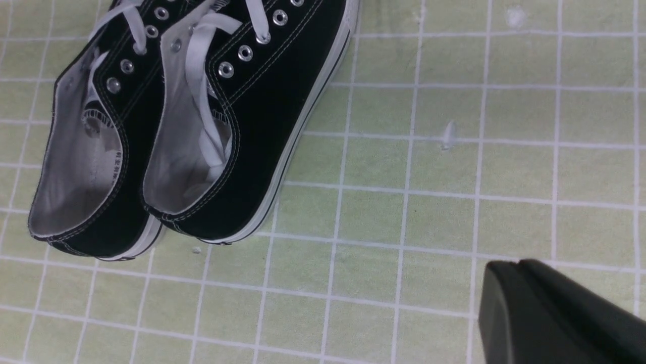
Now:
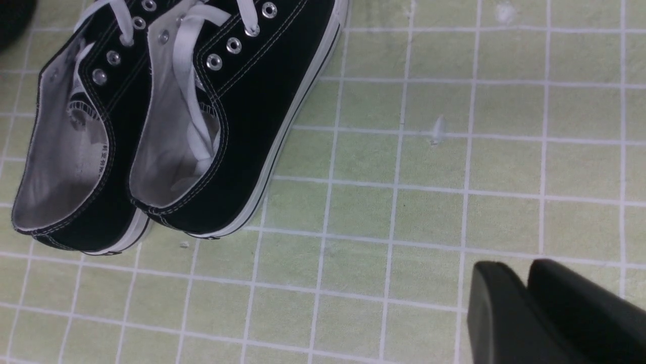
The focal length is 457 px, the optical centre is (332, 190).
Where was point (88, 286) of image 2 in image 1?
[102, 292]
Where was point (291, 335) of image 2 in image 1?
[302, 341]
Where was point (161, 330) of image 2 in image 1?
[173, 335]
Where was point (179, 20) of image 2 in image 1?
[192, 28]
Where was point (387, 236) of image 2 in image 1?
[398, 242]
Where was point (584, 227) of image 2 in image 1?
[598, 232]
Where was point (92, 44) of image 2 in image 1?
[106, 53]
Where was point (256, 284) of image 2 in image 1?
[268, 290]
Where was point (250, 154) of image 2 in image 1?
[261, 161]
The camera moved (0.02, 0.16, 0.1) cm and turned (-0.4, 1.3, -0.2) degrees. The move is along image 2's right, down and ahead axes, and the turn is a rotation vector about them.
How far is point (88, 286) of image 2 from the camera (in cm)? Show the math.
In image 1: (102, 292)
Lens distortion: small
With the camera's turn undone = (102, 292) rotated by (0.4, -1.3, 0.2) degrees = (89, 289)
Shift in y = 289 − 286 = 3 px, too small to triangulate
Depth by eye ≈ 36.8 cm
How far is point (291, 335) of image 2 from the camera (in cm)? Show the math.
In image 1: (302, 341)
Lens distortion: small
With the camera's turn undone = (302, 341) rotated by (0.4, -1.3, 0.2) degrees = (291, 338)
Shift in y = 338 − 335 = 3 px, too small to triangulate
Depth by eye ≈ 32.8 cm
